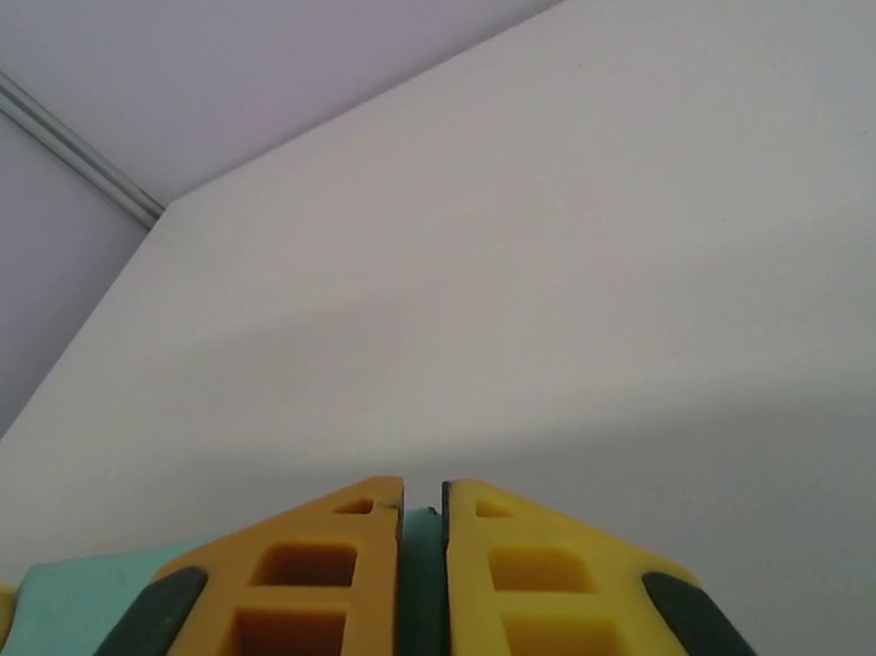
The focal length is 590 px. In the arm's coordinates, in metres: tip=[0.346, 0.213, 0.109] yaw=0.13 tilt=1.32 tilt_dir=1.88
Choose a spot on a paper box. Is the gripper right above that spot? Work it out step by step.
Paper box: at (421, 582)
Going straight down, the gripper lands: below the image
Offset right in the image ≈ 0.005 m
Offset up in the image ≈ -0.015 m (as if seen from straight overhead; perspective puts the point's pixel above the landing spot)
Image right, in the arm's axes = (cos(yaw), sin(yaw)) = (cos(0.13), sin(0.13)) = (0.992, 0.130)
Image up, in the arm's axes = (-sin(yaw), cos(yaw)) = (-0.130, 0.992)
Move = offset right · image right + offset up · image up = 0.005 · (0.992, 0.130) + (-0.015) · (-0.130, 0.992) = (0.007, -0.014) m
Target = tip + move = (0.346, 0.213) + (0.007, -0.014) = (0.353, 0.199) m
Distance to move = √(0.007² + (-0.014)²) = 0.016 m
Lined up (within 0.02 m)? 0.016 < 0.02, so yes
